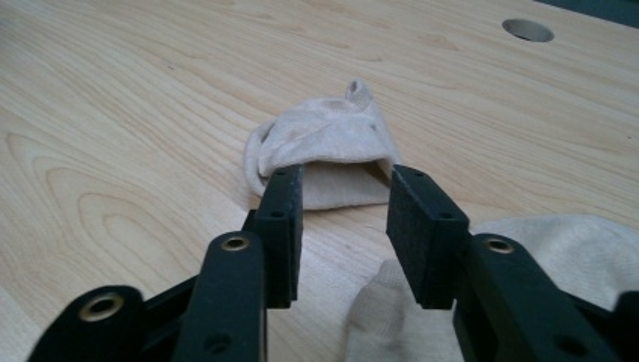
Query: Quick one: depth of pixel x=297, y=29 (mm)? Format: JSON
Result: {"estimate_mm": 298}
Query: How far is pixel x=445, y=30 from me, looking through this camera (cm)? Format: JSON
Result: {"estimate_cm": 31.5}
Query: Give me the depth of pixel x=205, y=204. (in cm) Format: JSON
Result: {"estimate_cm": 16.9}
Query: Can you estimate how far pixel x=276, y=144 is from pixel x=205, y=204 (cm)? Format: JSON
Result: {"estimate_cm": 4.8}
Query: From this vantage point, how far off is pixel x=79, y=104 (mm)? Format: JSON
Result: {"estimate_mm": 215}
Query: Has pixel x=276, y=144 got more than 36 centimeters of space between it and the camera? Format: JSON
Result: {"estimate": false}
